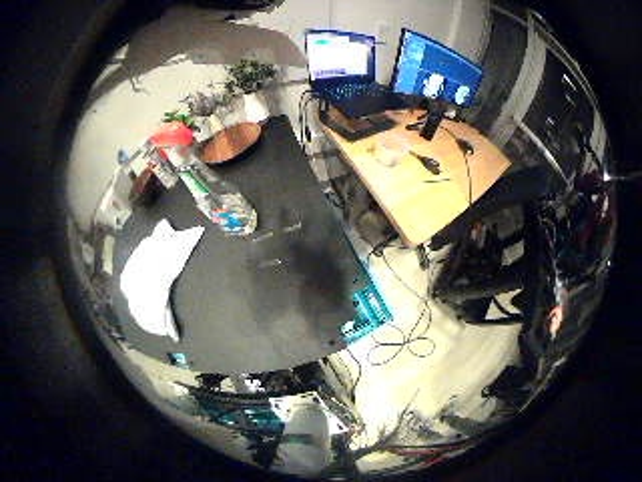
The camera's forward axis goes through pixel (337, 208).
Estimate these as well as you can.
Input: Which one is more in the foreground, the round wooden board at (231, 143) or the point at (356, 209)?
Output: The round wooden board at (231, 143), I think.
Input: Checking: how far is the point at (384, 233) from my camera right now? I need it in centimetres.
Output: Looks like 119 cm.
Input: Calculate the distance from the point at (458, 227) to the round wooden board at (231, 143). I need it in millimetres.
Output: The distance is about 1062 mm.
